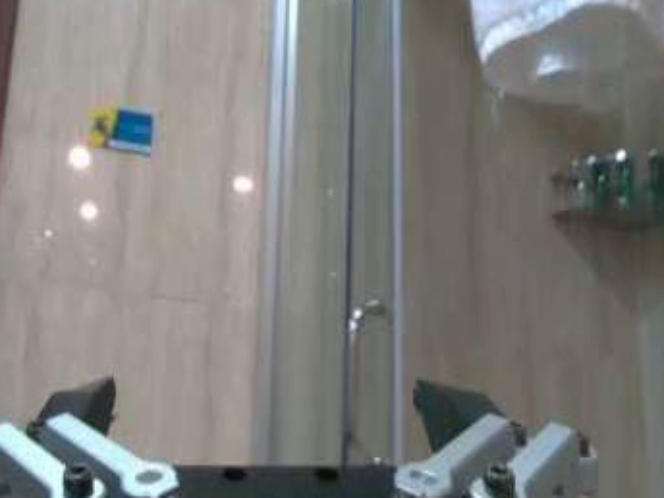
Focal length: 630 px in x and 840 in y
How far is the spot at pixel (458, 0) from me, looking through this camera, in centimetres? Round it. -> Somewhere near 141 cm.
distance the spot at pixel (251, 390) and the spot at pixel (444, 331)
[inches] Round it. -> Close to 16 in.
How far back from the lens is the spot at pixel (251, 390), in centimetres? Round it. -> I'd say 115 cm.
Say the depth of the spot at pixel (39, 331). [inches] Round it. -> 41 in from the camera.
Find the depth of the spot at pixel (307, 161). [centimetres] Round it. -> Estimated at 110 cm.
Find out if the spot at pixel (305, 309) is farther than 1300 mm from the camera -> no
